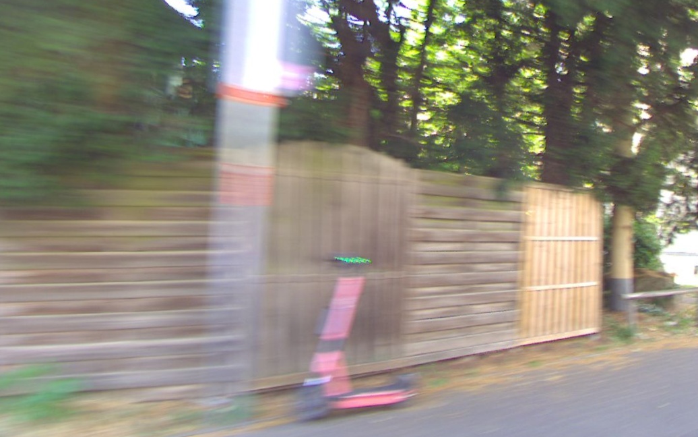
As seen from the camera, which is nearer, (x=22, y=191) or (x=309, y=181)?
(x=22, y=191)

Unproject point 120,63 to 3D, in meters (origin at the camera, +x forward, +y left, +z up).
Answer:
(4.01, 1.37, 0.89)

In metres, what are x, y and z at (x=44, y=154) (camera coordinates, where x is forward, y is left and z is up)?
(3.93, 1.80, 0.36)

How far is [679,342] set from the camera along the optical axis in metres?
8.92

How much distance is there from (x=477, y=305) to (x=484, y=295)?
0.42 feet

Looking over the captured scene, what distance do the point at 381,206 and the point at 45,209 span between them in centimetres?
275

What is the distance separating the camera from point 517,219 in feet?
24.0

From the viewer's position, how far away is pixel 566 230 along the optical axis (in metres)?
7.99

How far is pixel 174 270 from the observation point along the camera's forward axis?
16.1 ft

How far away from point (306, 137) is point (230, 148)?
27.5 inches

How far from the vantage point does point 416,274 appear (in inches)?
246

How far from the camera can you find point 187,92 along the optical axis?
14.5ft

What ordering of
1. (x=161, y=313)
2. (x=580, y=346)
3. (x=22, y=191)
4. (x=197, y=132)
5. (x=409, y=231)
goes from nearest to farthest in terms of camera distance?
1. (x=197, y=132)
2. (x=22, y=191)
3. (x=161, y=313)
4. (x=409, y=231)
5. (x=580, y=346)

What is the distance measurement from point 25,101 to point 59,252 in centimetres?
127

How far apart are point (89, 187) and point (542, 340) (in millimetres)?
5316

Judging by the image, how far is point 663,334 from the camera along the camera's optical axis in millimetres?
9380

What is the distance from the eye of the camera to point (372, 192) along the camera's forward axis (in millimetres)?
5889

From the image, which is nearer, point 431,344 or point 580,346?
point 431,344

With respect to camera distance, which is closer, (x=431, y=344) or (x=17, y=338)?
(x=17, y=338)

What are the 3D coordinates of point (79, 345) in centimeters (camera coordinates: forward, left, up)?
(465, 190, -86)

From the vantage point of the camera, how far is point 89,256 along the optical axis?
15.4 ft

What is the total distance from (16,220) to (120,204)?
0.69m

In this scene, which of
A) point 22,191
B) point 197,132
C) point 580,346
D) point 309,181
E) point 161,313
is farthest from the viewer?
point 580,346
